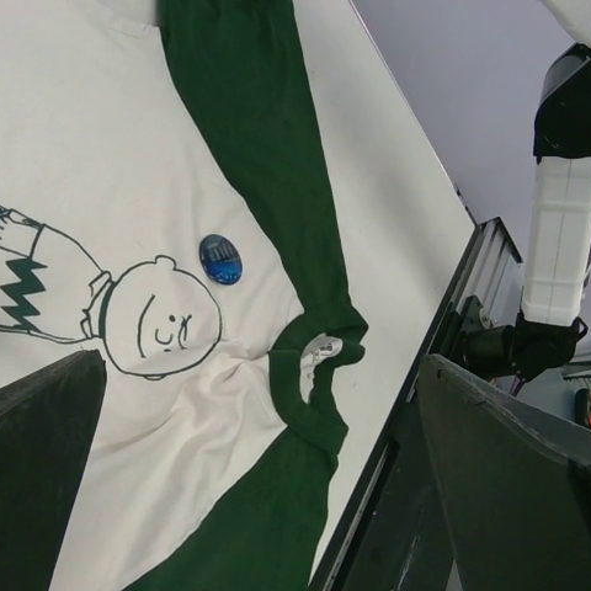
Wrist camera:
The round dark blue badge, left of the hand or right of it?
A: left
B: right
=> A
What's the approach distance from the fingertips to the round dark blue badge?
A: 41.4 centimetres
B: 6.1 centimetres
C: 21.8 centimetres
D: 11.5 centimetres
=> C
